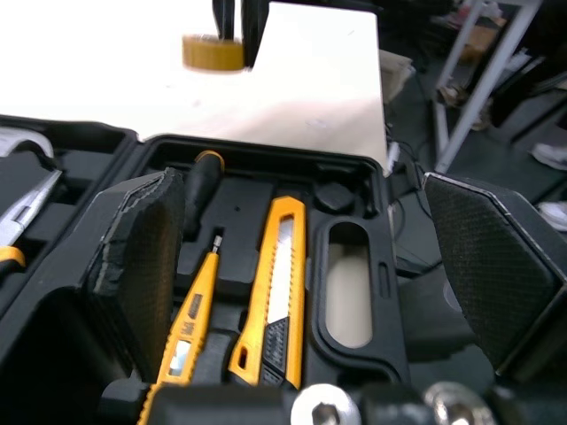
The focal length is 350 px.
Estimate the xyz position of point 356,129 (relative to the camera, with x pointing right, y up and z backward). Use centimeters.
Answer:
(7.8, 8.9, -37.6)

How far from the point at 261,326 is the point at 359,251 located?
0.295ft

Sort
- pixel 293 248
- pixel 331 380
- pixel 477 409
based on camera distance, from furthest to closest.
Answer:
pixel 293 248, pixel 331 380, pixel 477 409

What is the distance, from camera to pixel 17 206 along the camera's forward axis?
0.220 meters

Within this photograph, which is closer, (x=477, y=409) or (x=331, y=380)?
(x=477, y=409)

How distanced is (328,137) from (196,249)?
0.656ft

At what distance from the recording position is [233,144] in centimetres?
28.3

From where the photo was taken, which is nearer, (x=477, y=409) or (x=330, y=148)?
(x=477, y=409)

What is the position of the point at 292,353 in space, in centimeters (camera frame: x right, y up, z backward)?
(0.4, -7.3, -17.8)

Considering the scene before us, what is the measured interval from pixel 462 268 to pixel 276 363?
0.122m

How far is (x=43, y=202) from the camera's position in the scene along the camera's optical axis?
0.228m

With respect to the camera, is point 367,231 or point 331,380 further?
point 367,231

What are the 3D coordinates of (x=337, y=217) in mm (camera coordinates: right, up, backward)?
(35, -3, -234)

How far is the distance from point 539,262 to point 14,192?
281mm

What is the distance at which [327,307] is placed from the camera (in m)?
0.212

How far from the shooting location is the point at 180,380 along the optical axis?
168 mm

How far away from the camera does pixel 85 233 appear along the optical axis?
61mm

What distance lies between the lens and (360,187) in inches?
10.86

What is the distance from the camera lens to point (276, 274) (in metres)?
0.214

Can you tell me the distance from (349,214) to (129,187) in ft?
0.669

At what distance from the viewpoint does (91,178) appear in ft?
0.806

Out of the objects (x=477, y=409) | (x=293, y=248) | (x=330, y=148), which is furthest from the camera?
(x=330, y=148)
